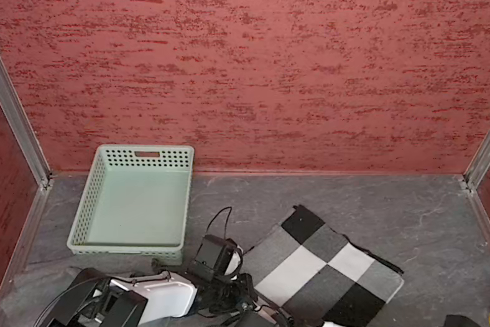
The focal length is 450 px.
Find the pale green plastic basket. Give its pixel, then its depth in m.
(134, 200), 1.196 m
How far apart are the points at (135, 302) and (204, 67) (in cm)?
64.5
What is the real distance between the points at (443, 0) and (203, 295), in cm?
74.2
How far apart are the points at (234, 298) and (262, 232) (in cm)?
27.8
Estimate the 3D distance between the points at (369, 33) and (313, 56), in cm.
12.2
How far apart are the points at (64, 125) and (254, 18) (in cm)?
55.2
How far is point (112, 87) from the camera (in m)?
1.051
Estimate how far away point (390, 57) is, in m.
0.990
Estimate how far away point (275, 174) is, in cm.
126.3
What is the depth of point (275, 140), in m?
1.178
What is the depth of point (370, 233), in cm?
111.8
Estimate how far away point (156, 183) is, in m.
1.219
